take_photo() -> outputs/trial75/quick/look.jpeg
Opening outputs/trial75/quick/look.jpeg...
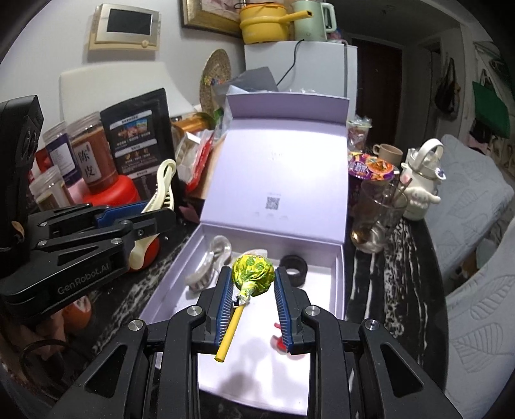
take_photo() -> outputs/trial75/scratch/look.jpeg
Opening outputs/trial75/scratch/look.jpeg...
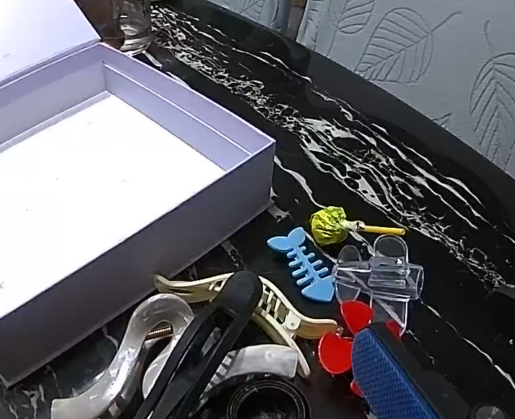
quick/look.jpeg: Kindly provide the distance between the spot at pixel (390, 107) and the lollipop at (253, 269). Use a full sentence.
The estimated distance from the lollipop at (253, 269) to the spot at pixel (390, 107) is 3808 millimetres.

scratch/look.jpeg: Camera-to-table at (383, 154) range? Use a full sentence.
Measured from the camera, the table at (383, 154) is 377 millimetres away.

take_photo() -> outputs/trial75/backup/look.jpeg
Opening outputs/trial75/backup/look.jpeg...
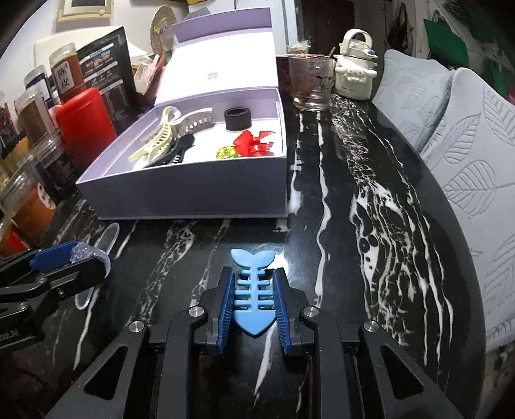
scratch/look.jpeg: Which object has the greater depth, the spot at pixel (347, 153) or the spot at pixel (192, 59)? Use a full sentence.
Ranking the spot at pixel (347, 153) and the spot at pixel (192, 59) by depth, the farther comes out as the spot at pixel (192, 59).

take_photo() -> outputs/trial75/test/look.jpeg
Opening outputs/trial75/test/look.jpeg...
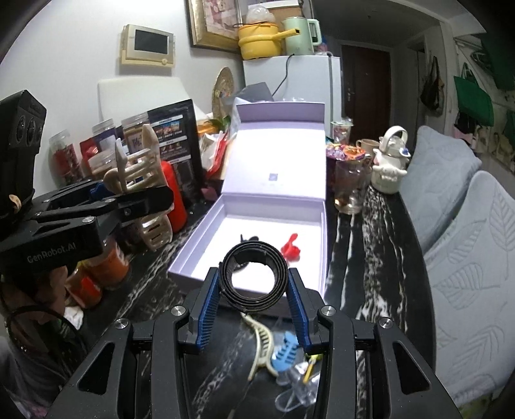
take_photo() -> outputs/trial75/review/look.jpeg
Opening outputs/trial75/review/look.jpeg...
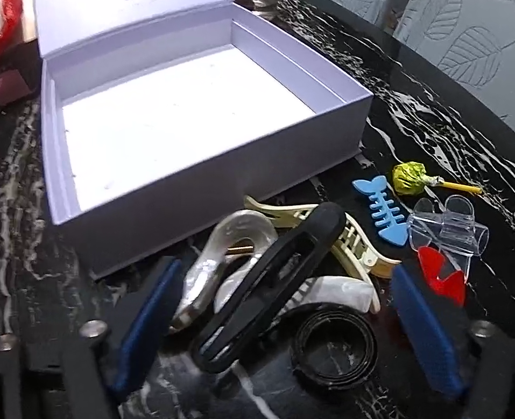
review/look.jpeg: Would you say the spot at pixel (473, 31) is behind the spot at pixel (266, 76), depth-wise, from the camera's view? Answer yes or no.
Yes.

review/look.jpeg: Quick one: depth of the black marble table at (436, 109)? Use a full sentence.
From where the picture was taken, the black marble table at (436, 109) is about 300 millimetres away.

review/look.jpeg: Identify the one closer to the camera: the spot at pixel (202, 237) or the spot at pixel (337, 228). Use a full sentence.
Of the spot at pixel (202, 237) and the spot at pixel (337, 228), nearest the camera position is the spot at pixel (337, 228).

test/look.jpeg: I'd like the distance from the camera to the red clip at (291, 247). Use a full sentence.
Looking through the camera, the red clip at (291, 247) is about 324 millimetres away.

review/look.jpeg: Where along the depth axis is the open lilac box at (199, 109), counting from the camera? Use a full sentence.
From the lens, the open lilac box at (199, 109) is about 286 millimetres away.

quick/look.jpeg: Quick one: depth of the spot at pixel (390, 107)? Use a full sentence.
The camera depth at the spot at pixel (390, 107) is 2392 millimetres.

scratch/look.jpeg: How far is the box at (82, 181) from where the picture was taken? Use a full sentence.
The distance between the lens and the box at (82, 181) is 326 millimetres.

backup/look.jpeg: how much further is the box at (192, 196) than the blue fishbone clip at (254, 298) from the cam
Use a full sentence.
The depth of the box at (192, 196) exceeds that of the blue fishbone clip at (254, 298) by 47 millimetres.

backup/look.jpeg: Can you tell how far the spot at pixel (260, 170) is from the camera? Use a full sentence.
From where the picture was taken, the spot at pixel (260, 170) is about 136 millimetres away.

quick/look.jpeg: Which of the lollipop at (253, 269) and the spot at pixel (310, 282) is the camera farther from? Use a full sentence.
Of the lollipop at (253, 269) and the spot at pixel (310, 282), the camera is farther from the spot at pixel (310, 282).

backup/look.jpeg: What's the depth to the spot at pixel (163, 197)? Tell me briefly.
The spot at pixel (163, 197) sits 159 millimetres from the camera.

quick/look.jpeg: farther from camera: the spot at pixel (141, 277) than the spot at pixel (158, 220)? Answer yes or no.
Yes.

